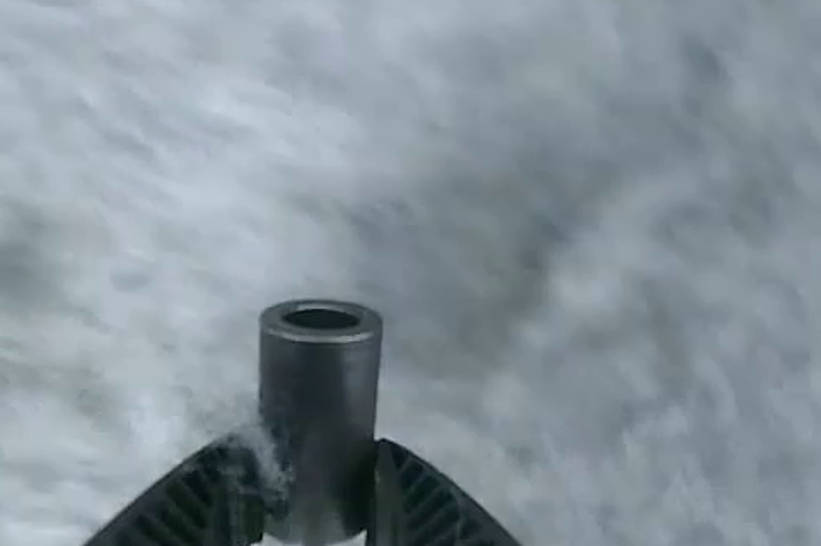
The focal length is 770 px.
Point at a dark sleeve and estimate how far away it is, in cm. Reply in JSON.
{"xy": [321, 388], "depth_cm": 11.0}
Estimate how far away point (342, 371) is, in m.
0.110
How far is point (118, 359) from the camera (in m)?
0.152
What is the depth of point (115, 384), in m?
0.154
